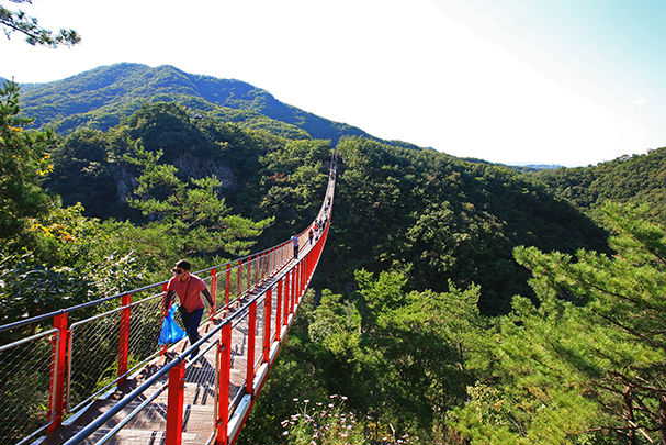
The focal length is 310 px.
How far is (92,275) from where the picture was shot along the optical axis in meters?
4.64

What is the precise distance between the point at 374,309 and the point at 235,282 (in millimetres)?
9364

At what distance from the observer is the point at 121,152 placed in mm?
35133

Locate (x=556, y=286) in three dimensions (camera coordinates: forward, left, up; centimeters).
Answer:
(557, -409, -117)

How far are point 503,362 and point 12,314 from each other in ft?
28.0

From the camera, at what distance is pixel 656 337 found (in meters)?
5.10

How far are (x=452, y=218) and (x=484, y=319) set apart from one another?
18212 mm

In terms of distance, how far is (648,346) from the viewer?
492cm

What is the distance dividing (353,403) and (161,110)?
43.4 m

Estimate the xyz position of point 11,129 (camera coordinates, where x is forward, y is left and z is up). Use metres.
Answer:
(5.35, 5.60, 1.62)

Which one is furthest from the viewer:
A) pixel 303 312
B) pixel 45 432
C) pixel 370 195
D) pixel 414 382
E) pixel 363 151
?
pixel 363 151

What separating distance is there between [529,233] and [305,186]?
85.5 ft

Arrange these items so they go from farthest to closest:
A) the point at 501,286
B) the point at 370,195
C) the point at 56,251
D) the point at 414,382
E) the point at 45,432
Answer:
1. the point at 370,195
2. the point at 501,286
3. the point at 414,382
4. the point at 56,251
5. the point at 45,432

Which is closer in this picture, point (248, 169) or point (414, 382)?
point (414, 382)

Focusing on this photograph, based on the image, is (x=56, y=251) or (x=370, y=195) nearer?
(x=56, y=251)

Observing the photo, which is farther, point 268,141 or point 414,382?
point 268,141

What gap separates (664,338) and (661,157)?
73.6 meters

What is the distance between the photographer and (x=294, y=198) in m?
35.2

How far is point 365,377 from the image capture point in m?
11.4

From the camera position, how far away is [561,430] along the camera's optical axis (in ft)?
18.8

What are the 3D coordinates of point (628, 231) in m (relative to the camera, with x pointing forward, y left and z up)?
(4.89, -4.73, -0.14)

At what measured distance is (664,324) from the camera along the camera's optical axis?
4957 millimetres

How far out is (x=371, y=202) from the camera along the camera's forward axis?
1409 inches
